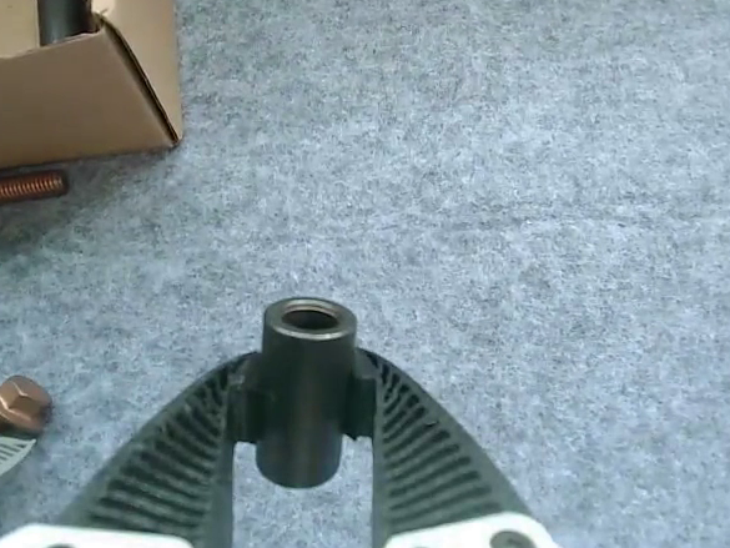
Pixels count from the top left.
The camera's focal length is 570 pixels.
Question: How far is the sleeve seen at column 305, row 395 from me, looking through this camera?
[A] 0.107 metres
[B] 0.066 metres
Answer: [A] 0.107 metres

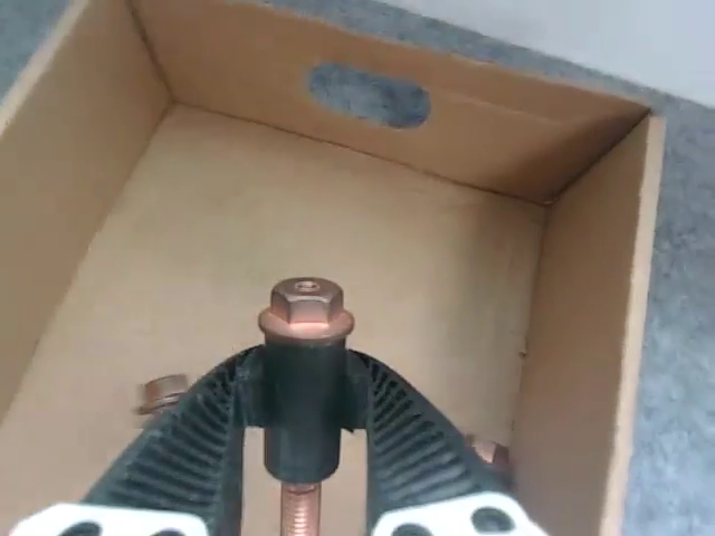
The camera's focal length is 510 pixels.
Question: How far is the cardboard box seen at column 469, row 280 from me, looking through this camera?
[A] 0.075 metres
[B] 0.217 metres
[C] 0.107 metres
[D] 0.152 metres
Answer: [B] 0.217 metres

